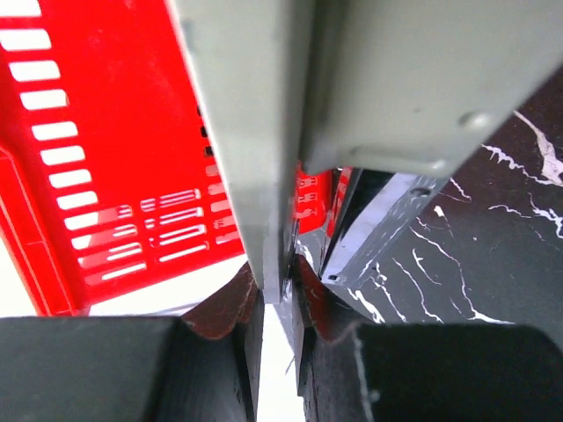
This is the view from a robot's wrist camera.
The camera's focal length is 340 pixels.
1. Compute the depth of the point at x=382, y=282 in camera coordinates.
about 25.8 centimetres
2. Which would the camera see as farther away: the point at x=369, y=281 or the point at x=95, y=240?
the point at x=369, y=281
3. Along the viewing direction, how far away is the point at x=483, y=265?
about 16.2 centimetres
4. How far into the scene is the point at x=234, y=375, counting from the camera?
about 7.0 centimetres
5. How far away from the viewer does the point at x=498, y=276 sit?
about 15.5 centimetres
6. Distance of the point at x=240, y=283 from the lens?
about 10.3 centimetres
